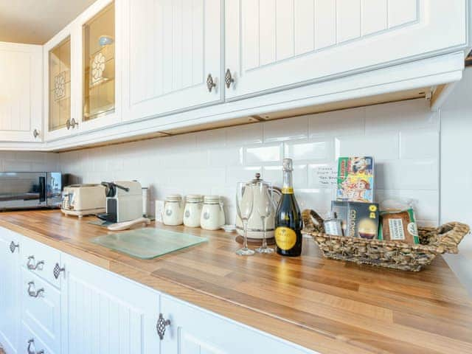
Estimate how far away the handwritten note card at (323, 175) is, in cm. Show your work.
Edge pixels: (326, 164), (326, 187)
Physical span: about 9.2 cm
Span in the image = 187 - 164 = 23 px
Focal length: about 250 px
Depth = focal length * physical span / span in the image = 250 * 9.2 / 23 = 100.0 cm
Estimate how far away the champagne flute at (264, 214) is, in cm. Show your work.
Edge pixels: (264, 183), (265, 253)
Physical span: about 26.5 cm
Span in the image = sqrt((265 - 264)^2 + (253 - 183)^2) = 70 px
Depth = focal length * physical span / span in the image = 250 * 26.5 / 70 = 94.6 cm
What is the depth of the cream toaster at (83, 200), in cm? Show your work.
Edge pixels: (61, 199), (106, 199)
Physical span: about 28.5 cm
Span in the image = 106 - 61 = 45 px
Depth = focal length * physical span / span in the image = 250 * 28.5 / 45 = 158.3 cm
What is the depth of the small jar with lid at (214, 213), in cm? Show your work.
Edge pixels: (212, 195), (212, 230)
Physical span: about 16.7 cm
Span in the image = 230 - 195 = 35 px
Depth = focal length * physical span / span in the image = 250 * 16.7 / 35 = 119.3 cm
